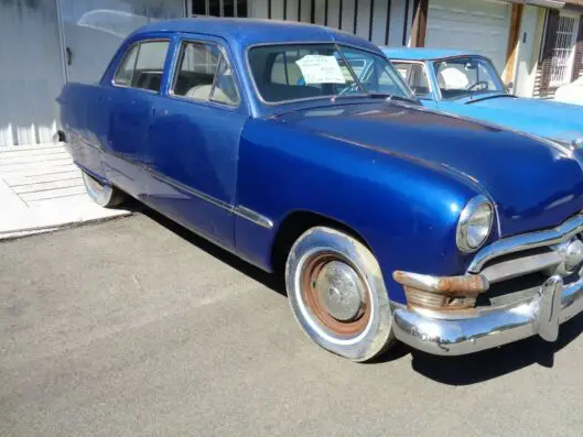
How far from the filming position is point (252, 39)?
3.63 m

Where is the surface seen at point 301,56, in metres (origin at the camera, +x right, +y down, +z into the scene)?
(0.07, -1.11, 3.80)

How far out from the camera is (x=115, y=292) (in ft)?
12.6

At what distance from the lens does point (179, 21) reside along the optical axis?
425cm

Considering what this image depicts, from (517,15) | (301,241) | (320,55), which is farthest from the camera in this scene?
(517,15)

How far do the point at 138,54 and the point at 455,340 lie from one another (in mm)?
3470

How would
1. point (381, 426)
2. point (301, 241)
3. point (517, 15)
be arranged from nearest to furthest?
point (381, 426), point (301, 241), point (517, 15)

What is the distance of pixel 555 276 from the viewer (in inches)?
105

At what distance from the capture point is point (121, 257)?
444 centimetres

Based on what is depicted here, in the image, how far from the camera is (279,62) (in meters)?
3.70

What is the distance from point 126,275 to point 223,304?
88cm

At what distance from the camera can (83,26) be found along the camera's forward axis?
7.95 meters

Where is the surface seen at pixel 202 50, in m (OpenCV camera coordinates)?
(-0.62, -1.18, 3.89)

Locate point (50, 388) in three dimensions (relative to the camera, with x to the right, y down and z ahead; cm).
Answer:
(-119, 83, 278)

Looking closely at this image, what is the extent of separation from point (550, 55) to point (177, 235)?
44.7 feet

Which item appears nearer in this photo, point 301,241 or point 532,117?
point 301,241

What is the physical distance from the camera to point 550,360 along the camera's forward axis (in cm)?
309

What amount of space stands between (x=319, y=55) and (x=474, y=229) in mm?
1917

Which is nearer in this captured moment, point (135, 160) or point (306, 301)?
point (306, 301)

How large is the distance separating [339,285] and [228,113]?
1300 mm

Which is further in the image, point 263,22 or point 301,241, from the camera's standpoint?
point 263,22

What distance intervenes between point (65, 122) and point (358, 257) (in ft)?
13.1

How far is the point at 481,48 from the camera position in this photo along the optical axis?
12648mm
